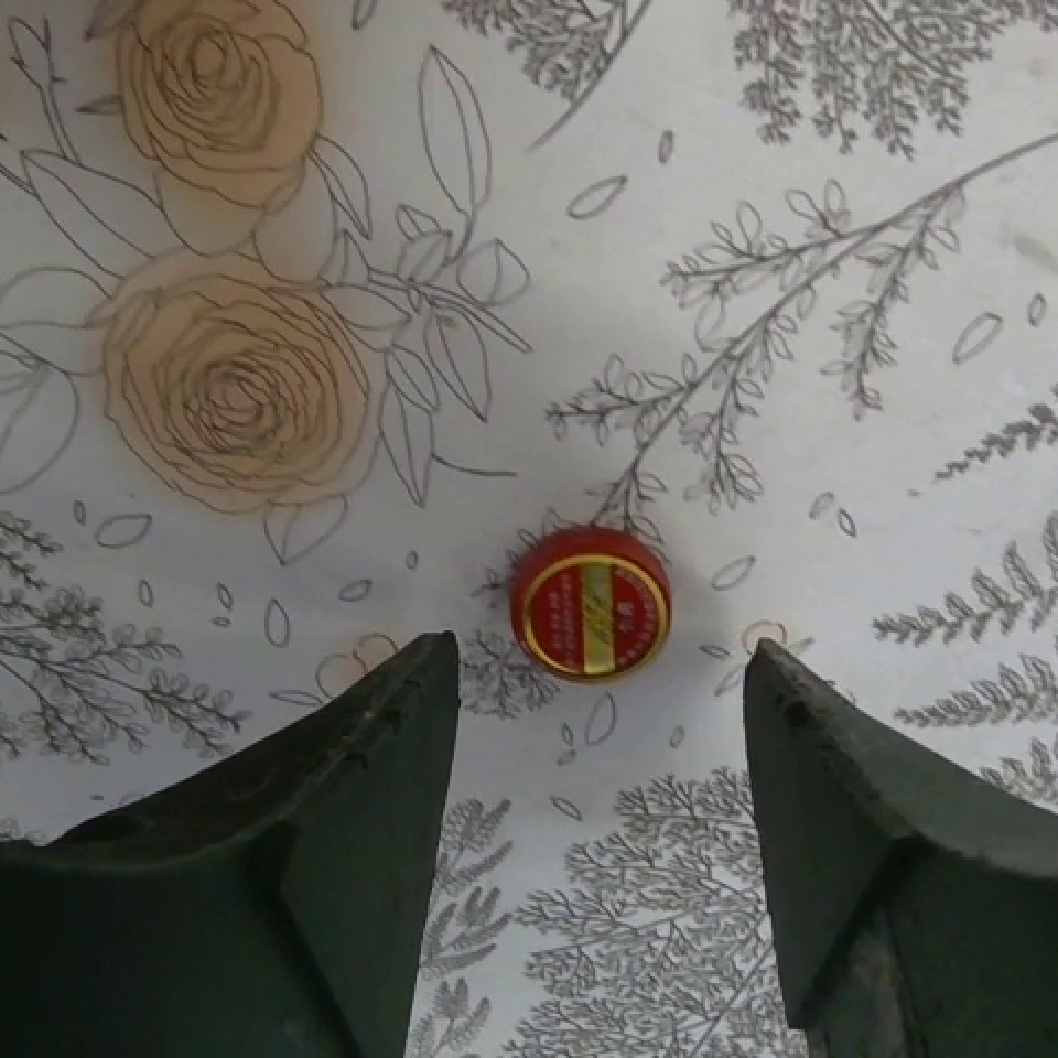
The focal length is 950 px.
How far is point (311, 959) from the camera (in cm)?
6.6
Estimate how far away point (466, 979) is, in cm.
19.6
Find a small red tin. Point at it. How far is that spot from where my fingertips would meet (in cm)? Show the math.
Where the fingertips would meet: at (596, 659), depth ≈ 14.9 cm
Small red tin: at (589, 594), depth ≈ 14.9 cm
Ahead = object depth - fingertip depth = 14.9 - 14.9 = 0.0 cm
Right of the fingertips ≈ -0.1 cm
Down from the fingertips ≈ -1.0 cm
Straight-line distance = √(ahead² + right² + down²) = √(0.0² + (-0.1)² + (-1.0)²) = 1.0 cm
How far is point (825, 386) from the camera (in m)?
0.143
